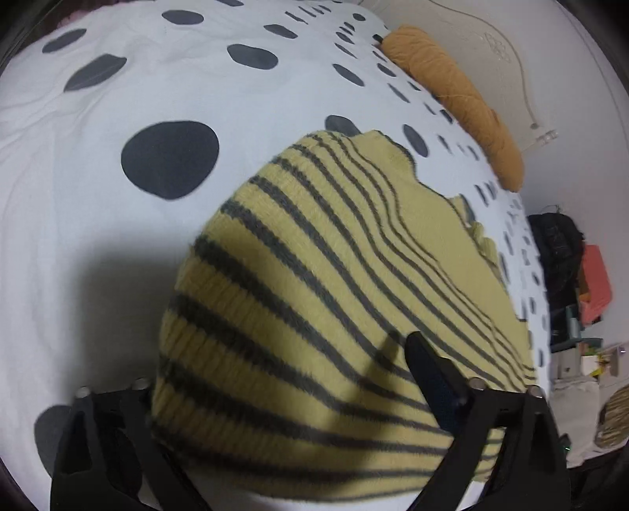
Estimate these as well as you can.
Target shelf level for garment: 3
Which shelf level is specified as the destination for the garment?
The specified shelf level for the garment is 3.
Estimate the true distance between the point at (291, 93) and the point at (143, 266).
Roughly 18.0 centimetres.
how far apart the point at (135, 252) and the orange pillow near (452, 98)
They're about 98.0 centimetres apart.
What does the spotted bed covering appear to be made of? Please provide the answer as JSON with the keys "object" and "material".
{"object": "spotted bed covering", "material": "fabric"}
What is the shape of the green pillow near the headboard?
The pillow is orange, and elongated.
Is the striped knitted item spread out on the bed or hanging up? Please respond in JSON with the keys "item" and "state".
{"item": "striped knitted item", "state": "spread out on the bed"}
